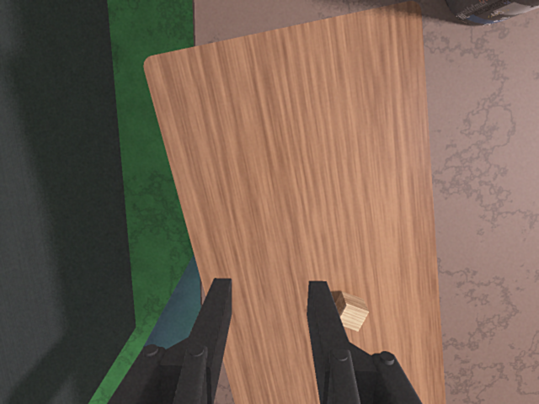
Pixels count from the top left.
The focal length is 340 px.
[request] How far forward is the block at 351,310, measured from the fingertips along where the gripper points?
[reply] about 5.6in
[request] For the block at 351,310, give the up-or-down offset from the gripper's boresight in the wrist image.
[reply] 4.1in down
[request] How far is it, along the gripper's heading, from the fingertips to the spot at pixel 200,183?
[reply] about 6.6in
